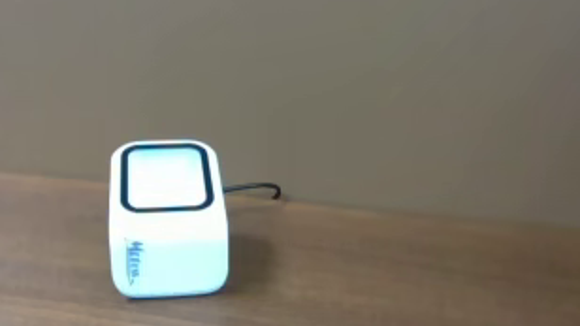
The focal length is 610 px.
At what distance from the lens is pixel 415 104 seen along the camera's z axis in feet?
1.970

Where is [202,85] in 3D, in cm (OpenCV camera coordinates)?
(-9.0, -7.7, 62.4)

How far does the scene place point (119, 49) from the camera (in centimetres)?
62.3

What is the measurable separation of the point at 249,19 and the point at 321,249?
8.98 inches

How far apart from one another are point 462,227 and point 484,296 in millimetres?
127

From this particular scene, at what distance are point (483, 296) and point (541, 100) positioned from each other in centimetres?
20.1

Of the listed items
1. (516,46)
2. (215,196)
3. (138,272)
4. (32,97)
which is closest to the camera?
(138,272)

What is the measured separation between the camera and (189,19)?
1.973 feet

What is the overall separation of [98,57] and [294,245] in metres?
0.282

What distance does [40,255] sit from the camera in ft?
1.702

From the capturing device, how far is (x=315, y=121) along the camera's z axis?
62.1 centimetres

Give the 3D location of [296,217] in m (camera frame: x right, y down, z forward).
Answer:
(0.006, 0.055, 0.614)

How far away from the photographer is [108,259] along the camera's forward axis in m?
0.518

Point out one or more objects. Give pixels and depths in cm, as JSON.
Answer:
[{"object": "plain matte brown wall", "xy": [445, 31], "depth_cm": 57.2}]

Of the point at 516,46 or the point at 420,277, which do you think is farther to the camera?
the point at 516,46

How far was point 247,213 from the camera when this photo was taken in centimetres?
61.9

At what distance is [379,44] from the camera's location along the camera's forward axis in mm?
584

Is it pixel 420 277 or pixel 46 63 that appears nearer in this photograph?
pixel 420 277
